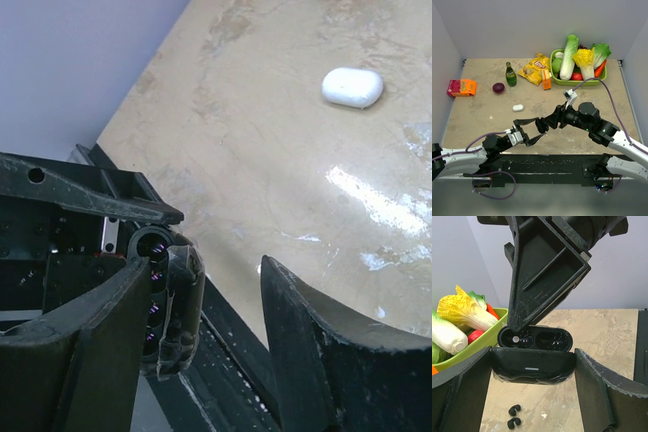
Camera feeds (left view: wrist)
Query: please estimate depth for the case at (353, 87)
Result: ~379 mm
Query: depth from camera for the spot at pixel (255, 71)
Result: ~502 mm
Query: How much distance lies between the case at (353, 87) and the spot at pixel (190, 396), point to point?
Result: ~386 mm
Query: what is distance of the spot at pixel (8, 323) to the camera
Result: ~203 mm
Query: Is the spot at pixel (231, 335) in front of the spot at pixel (172, 55), as seen from the camera?
Result: Yes
Query: Which is nearer in depth, the spot at pixel (58, 416) or the spot at pixel (268, 244)?
Result: The spot at pixel (58, 416)
Query: In three-dimensional space, how far apart are the spot at pixel (8, 323) and the spot at pixel (231, 335)?
Result: ~254 mm
